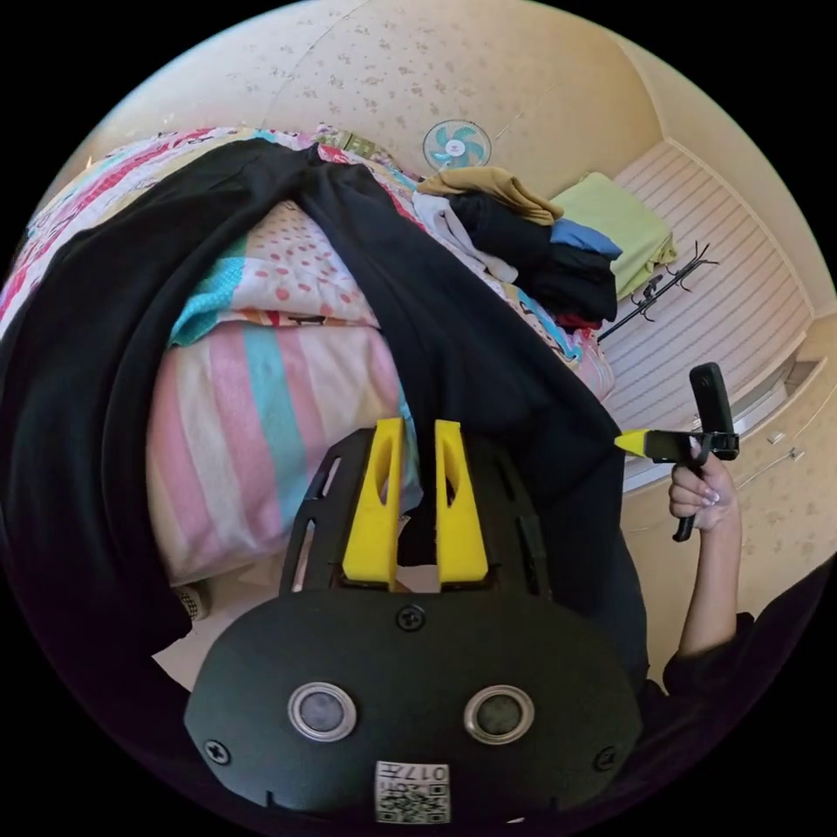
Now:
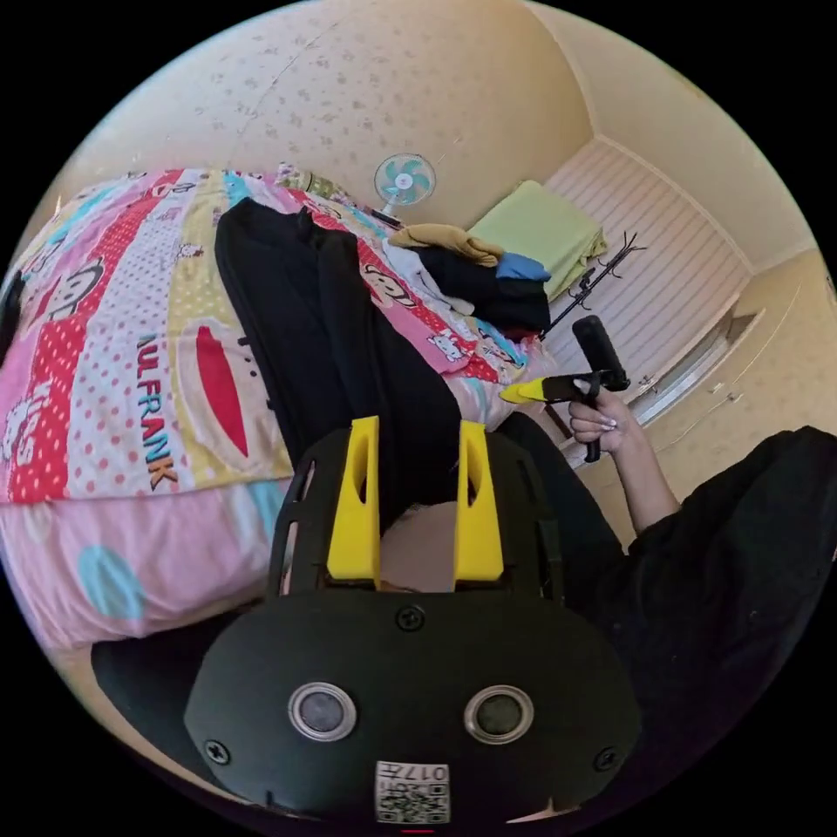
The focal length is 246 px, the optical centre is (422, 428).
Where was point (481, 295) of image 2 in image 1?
[528, 257]
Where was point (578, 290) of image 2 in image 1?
[642, 298]
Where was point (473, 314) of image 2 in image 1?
[516, 282]
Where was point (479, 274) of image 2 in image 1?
[528, 230]
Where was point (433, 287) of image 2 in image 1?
[463, 238]
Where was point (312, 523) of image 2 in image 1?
on the gripper
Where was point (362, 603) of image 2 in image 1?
on the gripper
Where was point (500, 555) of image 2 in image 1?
on the gripper
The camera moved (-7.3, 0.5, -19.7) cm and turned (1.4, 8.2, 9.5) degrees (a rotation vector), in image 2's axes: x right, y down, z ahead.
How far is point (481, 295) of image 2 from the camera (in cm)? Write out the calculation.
In image 1: (528, 257)
Lens distortion: too large to triangulate
Estimated depth ≈ 67.6 cm
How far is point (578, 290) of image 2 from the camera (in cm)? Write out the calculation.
In image 1: (642, 298)
Lens distortion: too large to triangulate
Estimated depth ≈ 171.2 cm
